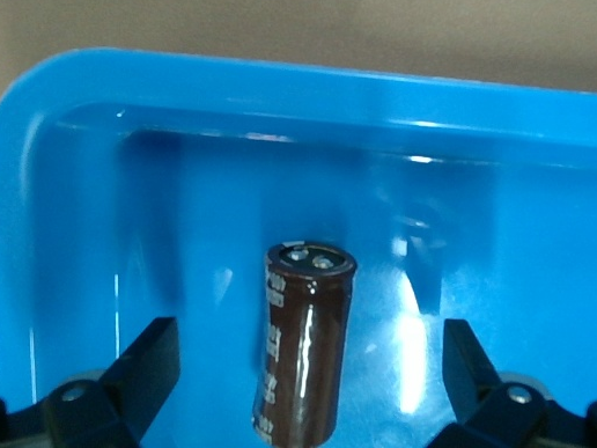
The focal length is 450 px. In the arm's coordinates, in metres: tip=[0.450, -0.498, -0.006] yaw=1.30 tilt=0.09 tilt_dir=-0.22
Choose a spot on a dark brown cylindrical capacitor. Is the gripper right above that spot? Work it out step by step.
Dark brown cylindrical capacitor: at (308, 273)
Spot straight below the gripper: (311, 344)
Error right in the picture ≈ 0.002 m
Error up in the picture ≈ 0.038 m
Picture right, in the arm's axes = (cos(yaw), sin(yaw)) = (cos(1.30), sin(1.30)) = (0.267, 0.964)
Picture up, in the arm's axes = (-sin(yaw), cos(yaw)) = (-0.964, 0.267)
Move = error right * picture right + error up * picture up = 0.002 * (0.267, 0.964) + 0.038 * (-0.964, 0.267) = (-0.036, 0.012) m
Target = tip + move = (0.450, -0.498) + (-0.036, 0.012) = (0.414, -0.486) m
Length of the move = sqrt((-0.036)^2 + 0.012^2) = 0.038 m
Lined up (within 0.02 m)? 0.038 >= 0.02, so no
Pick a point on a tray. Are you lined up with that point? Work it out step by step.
Tray: at (537, 215)
Spot straight below the gripper: (311, 344)
Error right in the picture ≈ 0.081 m
Error up in the picture ≈ 0.047 m
Picture right, in the arm's axes = (cos(yaw), sin(yaw)) = (cos(1.30), sin(1.30)) = (0.267, 0.964)
Picture up, in the arm's axes = (-sin(yaw), cos(yaw)) = (-0.964, 0.267)
Move = error right * picture right + error up * picture up = 0.081 * (0.267, 0.964) + 0.047 * (-0.964, 0.267) = (-0.024, 0.091) m
Target = tip + move = (0.450, -0.498) + (-0.024, 0.091) = (0.426, -0.407) m
Length of the move = sqrt((-0.024)^2 + 0.091^2) = 0.094 m
Lined up (within 0.02 m)? 0.094 >= 0.02, so no
